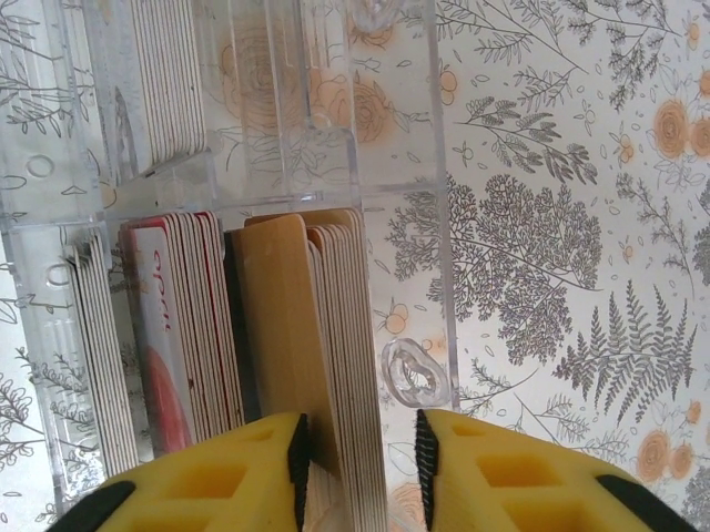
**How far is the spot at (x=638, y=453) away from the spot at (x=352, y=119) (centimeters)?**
31.2

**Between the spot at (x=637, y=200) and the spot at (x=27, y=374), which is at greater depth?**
spot at (x=637, y=200)

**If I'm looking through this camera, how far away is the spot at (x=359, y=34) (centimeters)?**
19.0

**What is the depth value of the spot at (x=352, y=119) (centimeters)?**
19.1

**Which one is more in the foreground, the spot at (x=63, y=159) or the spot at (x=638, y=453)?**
spot at (x=63, y=159)

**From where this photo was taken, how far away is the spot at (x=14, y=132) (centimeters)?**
13.9

